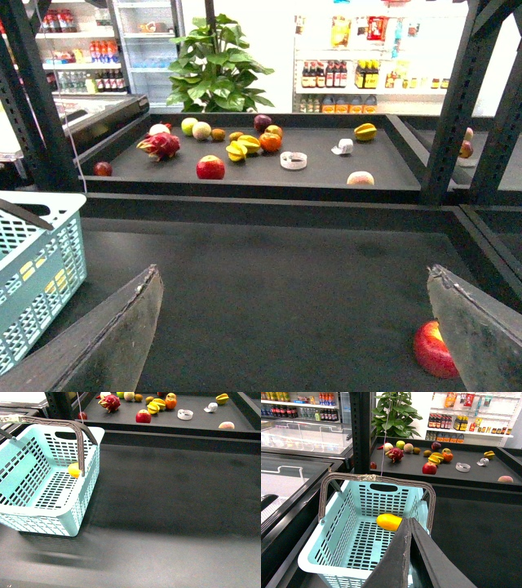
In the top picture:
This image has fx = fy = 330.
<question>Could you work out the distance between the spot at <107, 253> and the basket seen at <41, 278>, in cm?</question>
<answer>Approx. 24 cm.</answer>
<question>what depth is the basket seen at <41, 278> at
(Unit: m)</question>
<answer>Approx. 0.54 m.</answer>
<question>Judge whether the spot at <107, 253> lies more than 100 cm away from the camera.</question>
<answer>No.</answer>
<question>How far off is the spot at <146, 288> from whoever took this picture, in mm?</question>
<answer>Approx. 87 mm.</answer>
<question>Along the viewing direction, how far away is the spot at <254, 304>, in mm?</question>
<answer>Approx. 639 mm.</answer>
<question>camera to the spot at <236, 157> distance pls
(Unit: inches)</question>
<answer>Approx. 48 in.</answer>
